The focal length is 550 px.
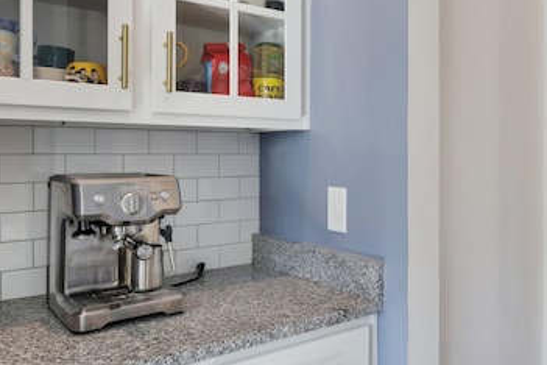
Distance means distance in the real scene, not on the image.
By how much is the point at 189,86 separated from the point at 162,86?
3.1 inches

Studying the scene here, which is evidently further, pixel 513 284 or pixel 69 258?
pixel 513 284

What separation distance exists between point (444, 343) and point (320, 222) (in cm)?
48

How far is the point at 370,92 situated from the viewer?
1.40 metres

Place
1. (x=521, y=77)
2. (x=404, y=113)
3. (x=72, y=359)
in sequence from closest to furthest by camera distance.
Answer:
(x=72, y=359), (x=404, y=113), (x=521, y=77)

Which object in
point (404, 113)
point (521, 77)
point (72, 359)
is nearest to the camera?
point (72, 359)

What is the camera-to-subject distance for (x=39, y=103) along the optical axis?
1250mm

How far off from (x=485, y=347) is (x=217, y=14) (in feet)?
4.00

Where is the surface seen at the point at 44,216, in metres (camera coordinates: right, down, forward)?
(-0.58, 0.08, 1.55)

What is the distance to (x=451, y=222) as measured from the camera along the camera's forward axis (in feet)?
4.79

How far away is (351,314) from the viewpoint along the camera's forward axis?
1328mm

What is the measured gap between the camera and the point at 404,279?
1.33 metres

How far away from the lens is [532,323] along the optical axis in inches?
67.7

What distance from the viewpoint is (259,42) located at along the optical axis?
61.6 inches

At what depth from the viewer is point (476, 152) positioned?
1511mm

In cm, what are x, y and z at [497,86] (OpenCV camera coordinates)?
(68, -29, 156)

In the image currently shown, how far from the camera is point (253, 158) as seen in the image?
1.88 meters

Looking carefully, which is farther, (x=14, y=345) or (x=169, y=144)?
(x=169, y=144)

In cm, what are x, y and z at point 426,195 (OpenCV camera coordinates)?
(38, 3, 133)

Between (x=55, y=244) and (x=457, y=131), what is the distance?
1051mm

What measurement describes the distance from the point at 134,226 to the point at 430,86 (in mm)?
797

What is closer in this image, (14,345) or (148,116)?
(14,345)

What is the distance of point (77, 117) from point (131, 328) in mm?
481
